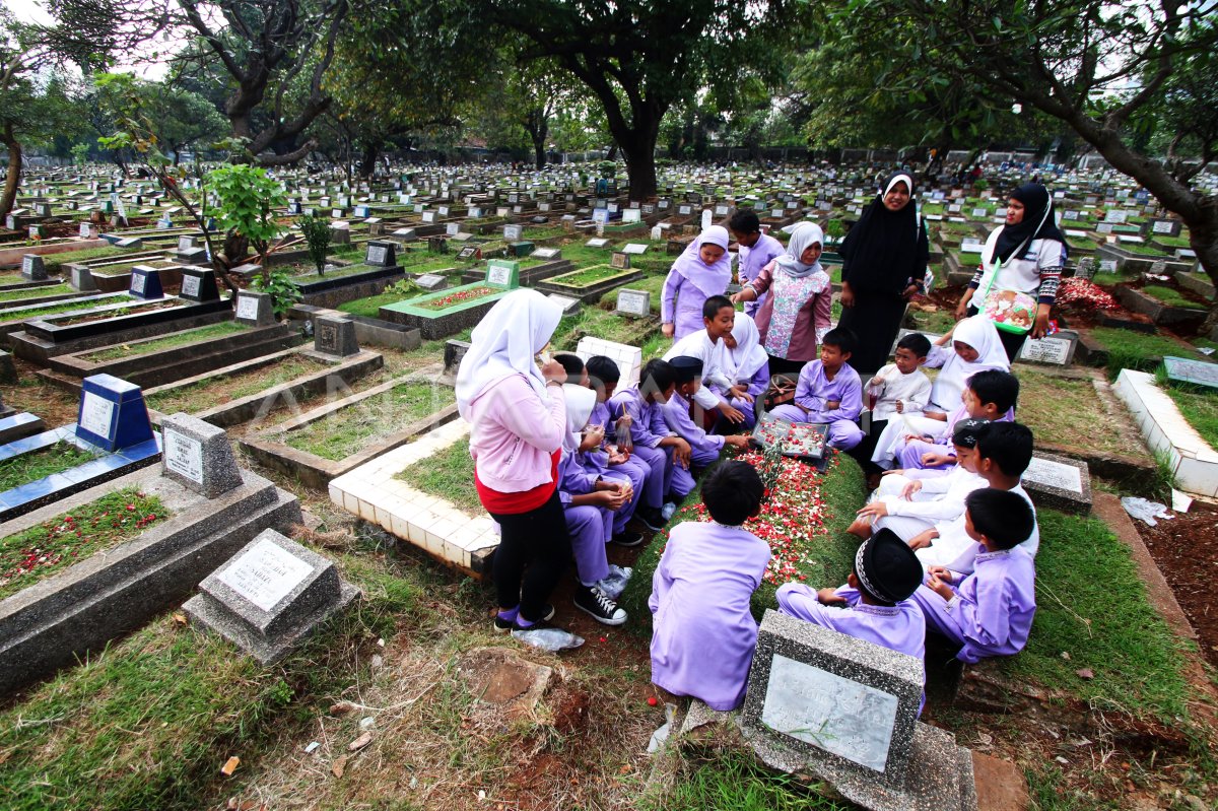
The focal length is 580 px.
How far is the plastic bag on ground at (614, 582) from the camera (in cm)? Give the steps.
Edge pixels: (630, 567), (610, 599)
True span ≈ 21.7 cm
Apparent span = √((630 - 610)² + (599 - 567)²) = 38 px
Depth = focal length × true span / apparent span = 580 × 21.7 / 38 = 331.2 cm
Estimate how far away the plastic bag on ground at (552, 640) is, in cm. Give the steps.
Edge pixels: (515, 638), (584, 638)
True span ≈ 35.4 cm
Apparent span = 584 - 515 = 69 px
Depth = focal length × true span / apparent span = 580 × 35.4 / 69 = 297.6 cm
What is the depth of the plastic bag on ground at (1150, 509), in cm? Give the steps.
Edge pixels: (1121, 501), (1174, 517)
True span ≈ 38.1 cm
Apparent span = √((1174 - 1121)² + (517 - 501)²) = 55 px
Depth = focal length × true span / apparent span = 580 × 38.1 / 55 = 401.8 cm
